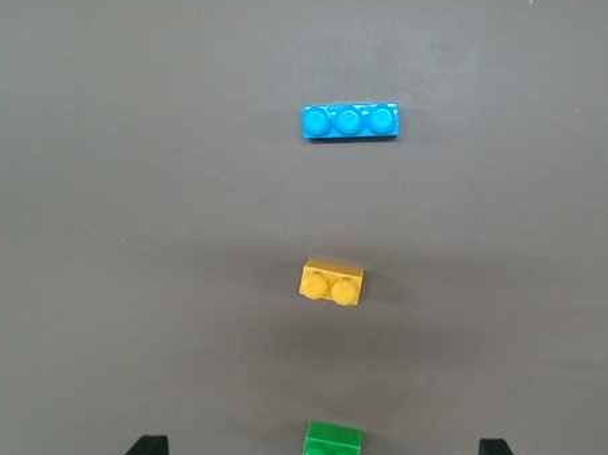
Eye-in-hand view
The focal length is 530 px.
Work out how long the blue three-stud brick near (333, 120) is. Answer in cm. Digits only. 9.2
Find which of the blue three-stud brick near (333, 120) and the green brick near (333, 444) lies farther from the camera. green brick
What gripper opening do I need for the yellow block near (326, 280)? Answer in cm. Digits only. 3.9
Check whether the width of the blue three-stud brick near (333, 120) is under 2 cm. no
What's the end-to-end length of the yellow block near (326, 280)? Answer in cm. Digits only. 6.1
